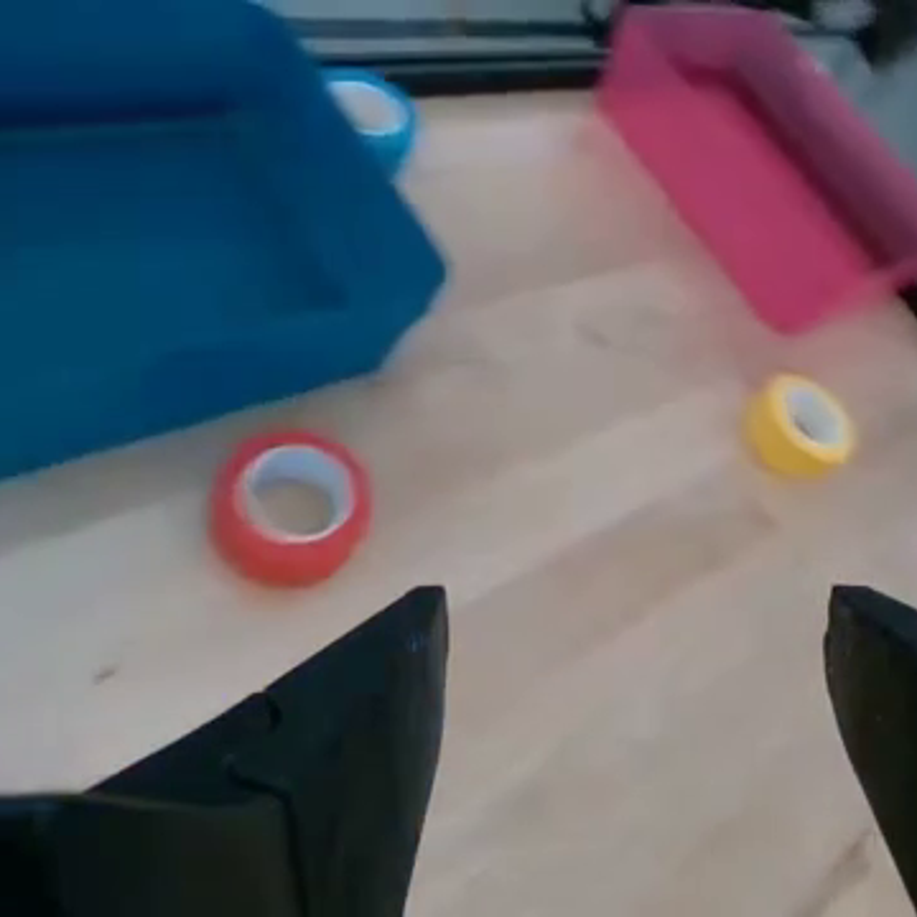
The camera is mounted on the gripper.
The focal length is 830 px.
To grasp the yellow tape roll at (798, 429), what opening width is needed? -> The real-world width of the yellow tape roll at (798, 429) is close to 0.066m.
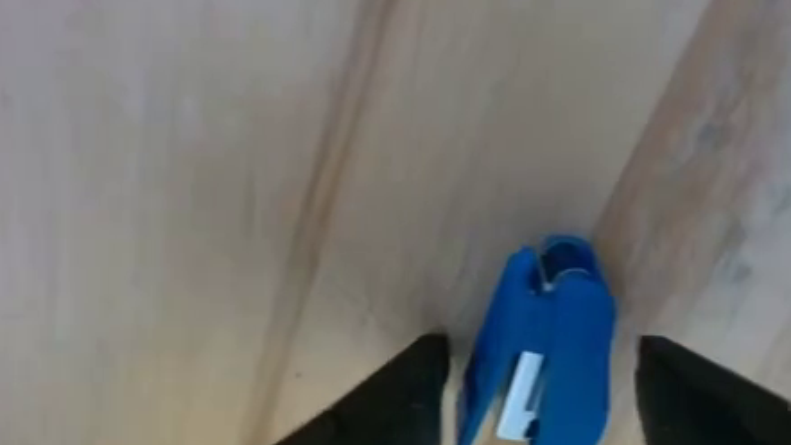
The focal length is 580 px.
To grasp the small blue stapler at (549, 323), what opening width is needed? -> The real-world width of the small blue stapler at (549, 323) is close to 0.023m.
